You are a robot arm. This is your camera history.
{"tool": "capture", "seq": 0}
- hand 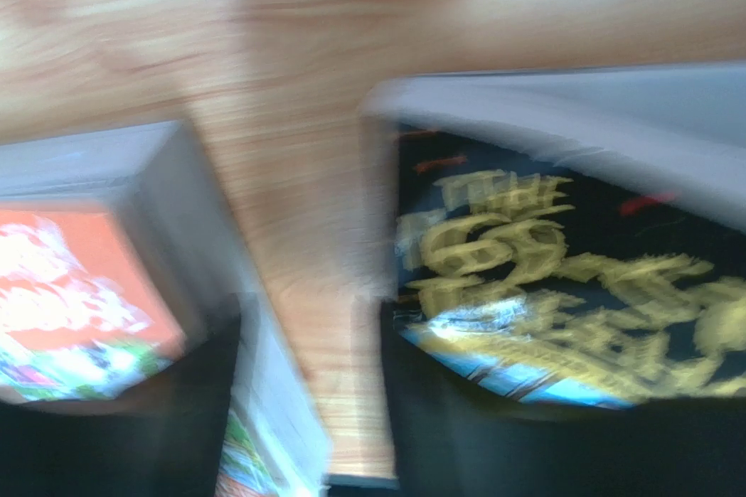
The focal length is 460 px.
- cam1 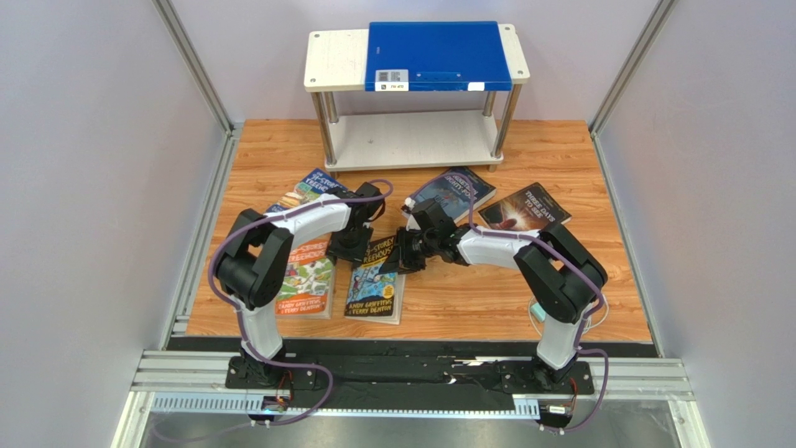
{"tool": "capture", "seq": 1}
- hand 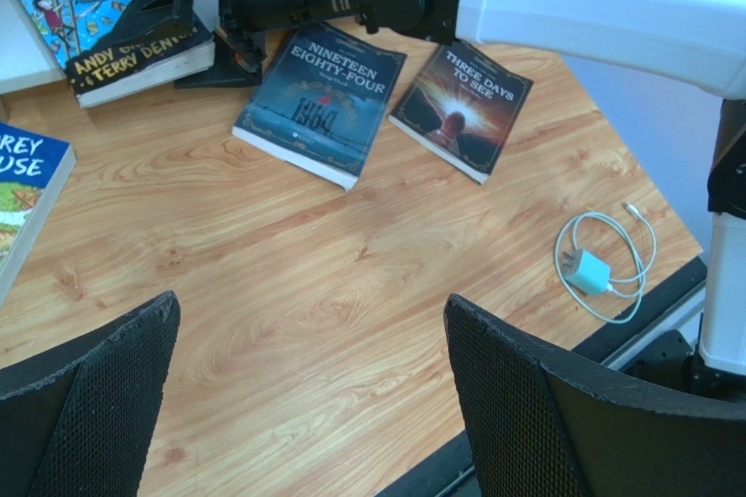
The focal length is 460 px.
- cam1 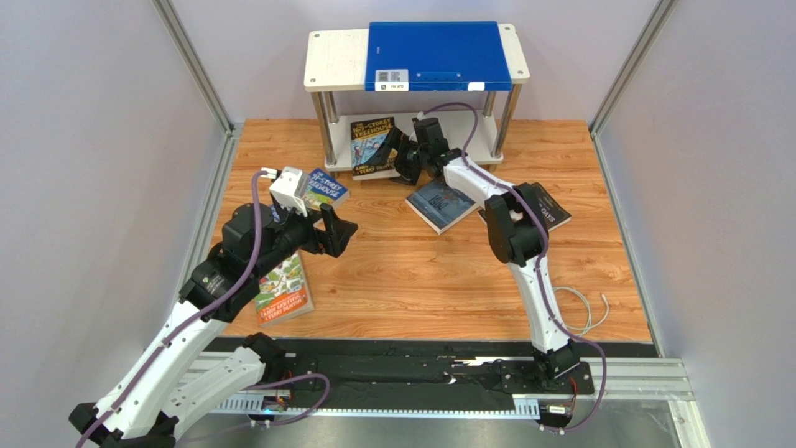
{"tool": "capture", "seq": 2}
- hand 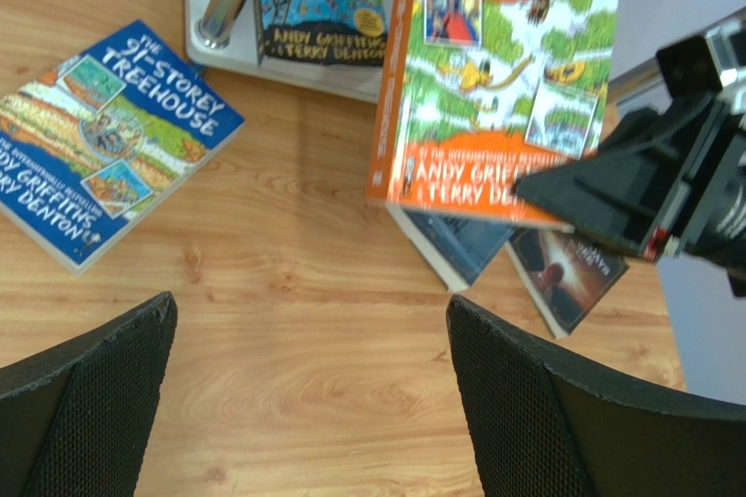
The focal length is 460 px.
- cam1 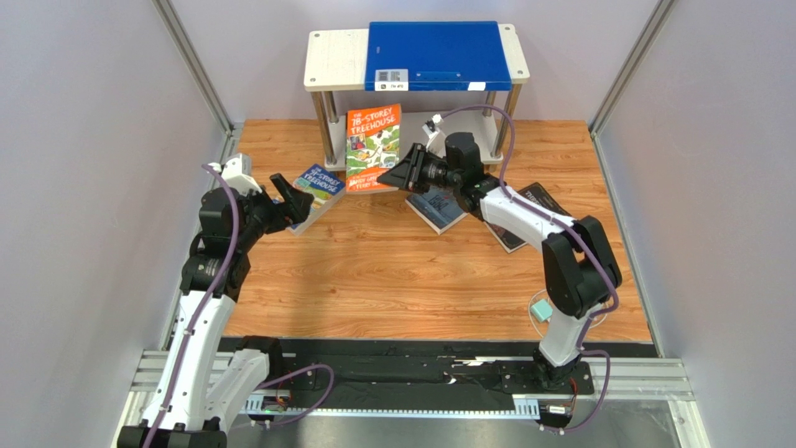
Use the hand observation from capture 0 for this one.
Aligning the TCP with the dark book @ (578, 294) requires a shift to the right.
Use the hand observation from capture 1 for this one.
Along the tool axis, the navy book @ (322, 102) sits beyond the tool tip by 384 millimeters.
